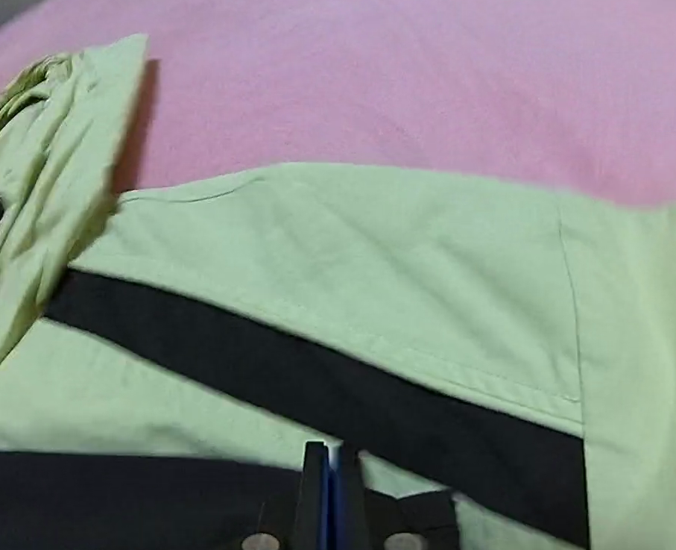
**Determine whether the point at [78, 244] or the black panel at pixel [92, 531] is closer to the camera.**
The black panel at pixel [92, 531].

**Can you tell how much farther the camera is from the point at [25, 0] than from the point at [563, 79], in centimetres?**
107.4 cm.

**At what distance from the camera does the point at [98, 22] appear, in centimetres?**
45.4 cm.

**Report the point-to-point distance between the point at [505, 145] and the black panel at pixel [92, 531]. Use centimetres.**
20.6 cm.

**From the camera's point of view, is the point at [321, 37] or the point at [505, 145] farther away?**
The point at [321, 37].

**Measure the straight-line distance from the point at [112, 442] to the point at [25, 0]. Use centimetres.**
201.7 cm.

